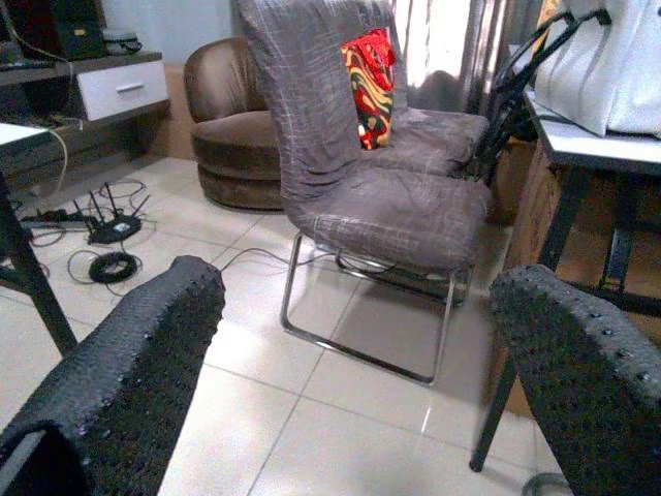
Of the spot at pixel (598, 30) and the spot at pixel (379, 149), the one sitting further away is the spot at pixel (379, 149).
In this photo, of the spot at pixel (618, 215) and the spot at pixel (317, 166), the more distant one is the spot at pixel (317, 166).
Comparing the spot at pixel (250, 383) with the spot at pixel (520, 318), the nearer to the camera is the spot at pixel (520, 318).
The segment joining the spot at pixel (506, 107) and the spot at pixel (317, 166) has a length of 44 centimetres.
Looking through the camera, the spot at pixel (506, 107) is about 83 centimetres away.
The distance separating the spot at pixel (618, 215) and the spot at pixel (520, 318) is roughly 66 centimetres.
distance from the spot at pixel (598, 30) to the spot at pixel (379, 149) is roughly 81 centimetres
